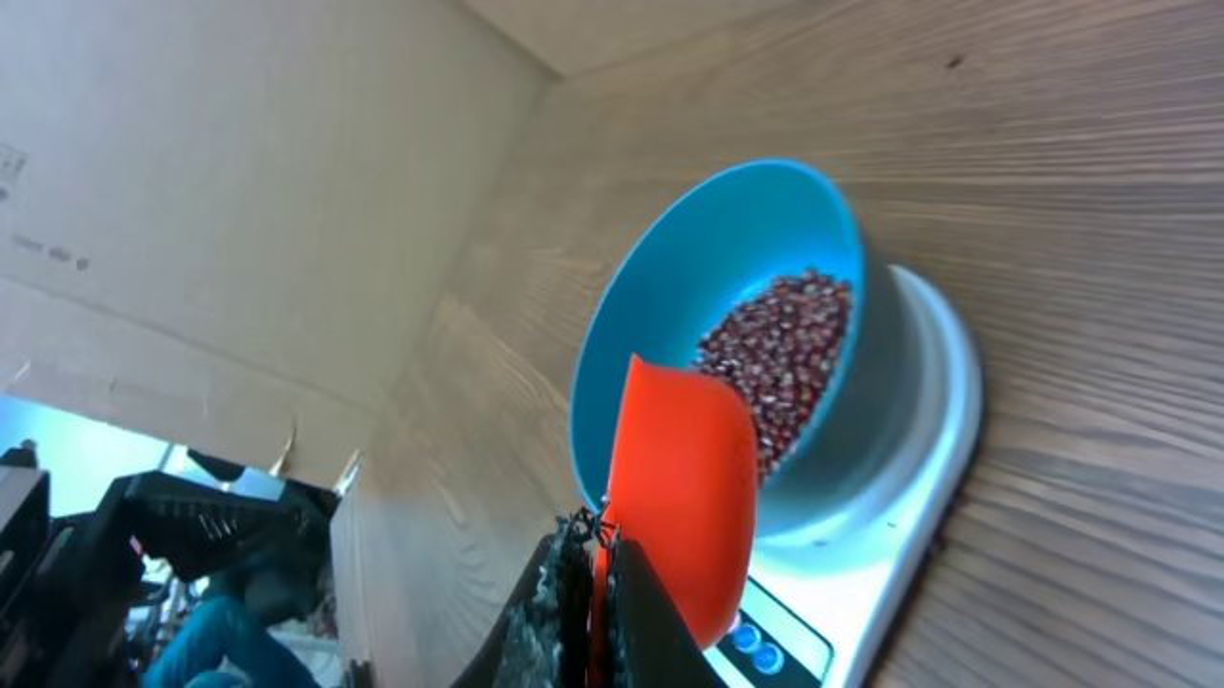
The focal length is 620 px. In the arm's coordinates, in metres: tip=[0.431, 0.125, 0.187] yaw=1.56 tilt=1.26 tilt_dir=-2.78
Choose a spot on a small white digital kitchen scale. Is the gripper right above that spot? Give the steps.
Small white digital kitchen scale: at (827, 589)
Going straight down, the gripper lands: below the picture
Gap right in the picture ≈ -0.065 m
Gap up in the picture ≈ 0.044 m
Picture right, in the arm's axes = (cos(yaw), sin(yaw)) = (cos(1.56), sin(1.56)) = (0.011, 1.000)
Picture up, in the arm's axes = (-sin(yaw), cos(yaw)) = (-1.000, 0.011)
Move = gap right × picture right + gap up × picture up = -0.065 × (0.011, 1.000) + 0.044 × (-1.000, 0.011) = (-0.045, -0.065) m
Target = tip + move = (0.431, 0.125) + (-0.045, -0.065) = (0.386, 0.060) m
Length of the move = √((-0.045)² + (-0.065)²) = 0.079 m
Lined up (within 0.02 m)? 0.079 ≥ 0.02, so no
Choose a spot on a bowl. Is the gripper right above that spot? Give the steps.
Bowl: at (758, 226)
Going straight down, the gripper lands: below the picture
Gap right in the picture ≈ -0.033 m
Gap up in the picture ≈ 0.198 m
Picture right, in the arm's axes = (cos(yaw), sin(yaw)) = (cos(1.56), sin(1.56)) = (0.011, 1.000)
Picture up, in the arm's axes = (-sin(yaw), cos(yaw)) = (-1.000, 0.011)
Move = gap right × picture right + gap up × picture up = -0.033 × (0.011, 1.000) + 0.198 × (-1.000, 0.011) = (-0.198, -0.031) m
Target = tip + move = (0.431, 0.125) + (-0.198, -0.031) = (0.233, 0.094) m
Length of the move = √((-0.198)² + (-0.031)²) = 0.200 m
Lined up (within 0.02 m)? 0.200 ≥ 0.02, so no
